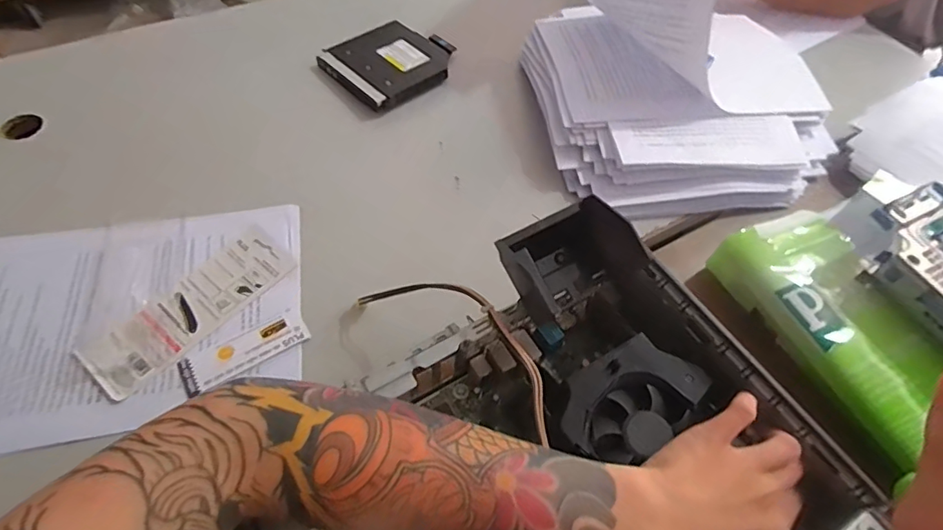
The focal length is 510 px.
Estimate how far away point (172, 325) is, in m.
0.462
